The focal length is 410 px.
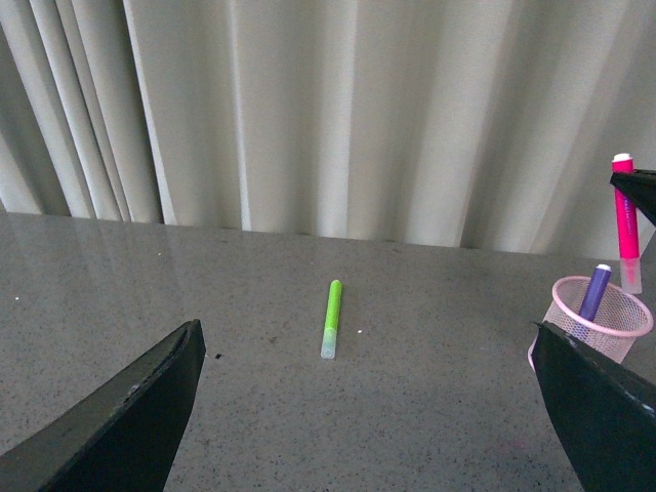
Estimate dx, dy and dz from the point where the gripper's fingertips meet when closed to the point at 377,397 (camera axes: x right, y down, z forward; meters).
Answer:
(0.042, 0.125, 0.310)

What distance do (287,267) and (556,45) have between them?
46.9 cm

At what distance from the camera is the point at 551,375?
0.304 ft

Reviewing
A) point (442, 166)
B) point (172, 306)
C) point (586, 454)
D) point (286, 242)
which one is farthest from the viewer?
point (286, 242)

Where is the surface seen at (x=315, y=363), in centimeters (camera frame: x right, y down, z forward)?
(-1.3, 12.1, 44.6)

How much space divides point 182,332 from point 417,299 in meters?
0.493

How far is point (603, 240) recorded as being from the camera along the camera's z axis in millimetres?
672

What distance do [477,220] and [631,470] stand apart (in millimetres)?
649

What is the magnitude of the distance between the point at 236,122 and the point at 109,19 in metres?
0.204

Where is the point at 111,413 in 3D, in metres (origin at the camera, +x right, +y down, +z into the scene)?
(-0.036, 0.027, 0.067)

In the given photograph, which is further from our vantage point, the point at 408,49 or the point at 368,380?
the point at 408,49

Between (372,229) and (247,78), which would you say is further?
(372,229)

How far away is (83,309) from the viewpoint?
1.662 feet

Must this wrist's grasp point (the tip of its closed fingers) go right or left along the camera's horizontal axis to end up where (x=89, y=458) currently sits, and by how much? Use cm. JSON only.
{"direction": "left", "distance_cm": 4.4}

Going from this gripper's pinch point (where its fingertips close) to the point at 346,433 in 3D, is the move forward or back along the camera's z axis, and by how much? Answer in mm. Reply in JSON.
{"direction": "forward", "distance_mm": 273}

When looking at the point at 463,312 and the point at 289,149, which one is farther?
the point at 289,149

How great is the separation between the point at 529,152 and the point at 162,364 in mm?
646

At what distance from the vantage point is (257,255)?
0.633m

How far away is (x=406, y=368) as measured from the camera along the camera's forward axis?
44.7 centimetres

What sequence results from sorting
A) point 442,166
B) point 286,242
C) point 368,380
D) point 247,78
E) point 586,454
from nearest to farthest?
point 586,454
point 368,380
point 247,78
point 442,166
point 286,242

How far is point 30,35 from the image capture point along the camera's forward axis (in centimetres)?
55.1

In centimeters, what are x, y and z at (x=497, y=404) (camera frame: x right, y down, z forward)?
(17.3, 15.5, 41.3)

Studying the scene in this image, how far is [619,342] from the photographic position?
37.9 cm

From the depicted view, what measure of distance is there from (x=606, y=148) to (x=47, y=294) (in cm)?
81.3

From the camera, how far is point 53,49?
1.796ft

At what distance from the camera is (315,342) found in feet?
1.556

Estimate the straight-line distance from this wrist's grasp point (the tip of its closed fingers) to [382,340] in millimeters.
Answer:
393
